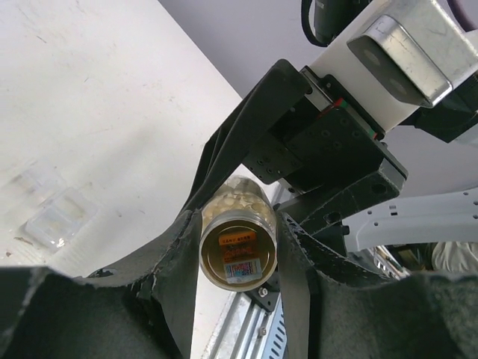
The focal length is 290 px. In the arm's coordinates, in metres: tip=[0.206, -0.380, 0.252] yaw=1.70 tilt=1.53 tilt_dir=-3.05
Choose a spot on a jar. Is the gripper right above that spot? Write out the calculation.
Jar: at (237, 246)
Going straight down, the gripper lands at: (239, 217)
Error right in the picture ≈ 0.001 m
Error up in the picture ≈ -0.014 m
Picture right, in the arm's axes = (cos(yaw), sin(yaw)) = (cos(1.70), sin(1.70)) = (-0.129, 0.992)
Picture up, in the arm's axes = (-sin(yaw), cos(yaw)) = (-0.992, -0.129)
Move = error right × picture right + error up × picture up = 0.001 × (-0.129, 0.992) + (-0.014) × (-0.992, -0.129) = (0.014, 0.003) m
Target = tip + move = (0.206, -0.380) + (0.014, 0.003) = (0.220, -0.377) m
Length of the move = √(0.014² + 0.003²) = 0.014 m
Lined up (within 0.02 m)? 0.014 < 0.02, so yes
